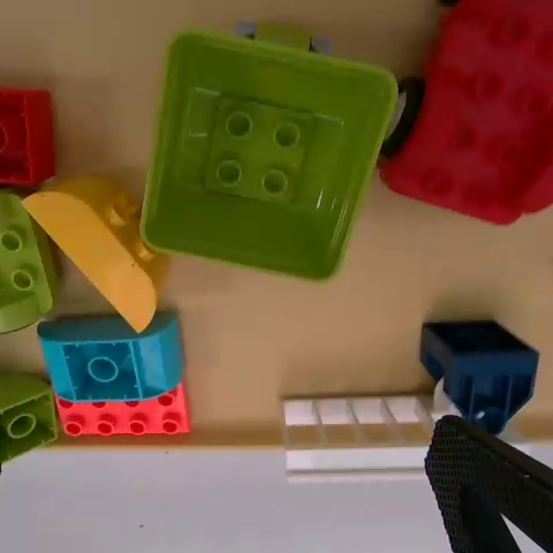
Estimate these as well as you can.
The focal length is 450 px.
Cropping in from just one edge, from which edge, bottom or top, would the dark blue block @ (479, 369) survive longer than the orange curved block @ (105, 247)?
top
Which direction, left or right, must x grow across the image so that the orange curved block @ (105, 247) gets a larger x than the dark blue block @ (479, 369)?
left
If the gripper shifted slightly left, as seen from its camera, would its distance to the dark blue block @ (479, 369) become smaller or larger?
larger
